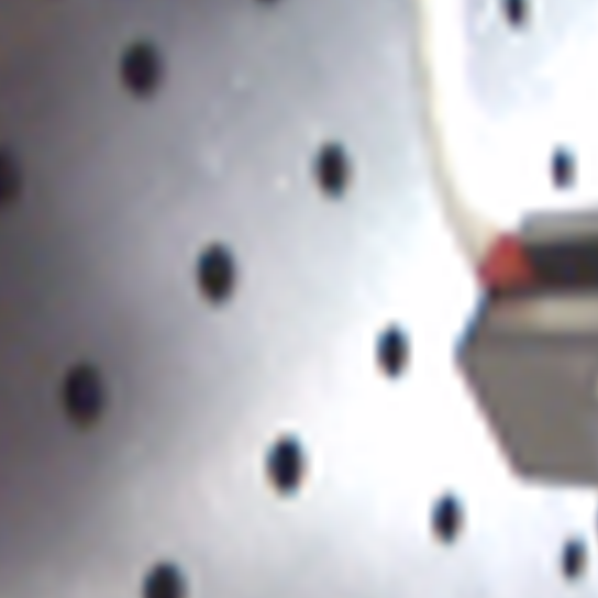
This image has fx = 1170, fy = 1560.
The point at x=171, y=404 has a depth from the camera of 16.2 centimeters.
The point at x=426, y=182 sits 19.3 centimeters from the camera.
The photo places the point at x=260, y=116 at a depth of 17.2 centimeters.
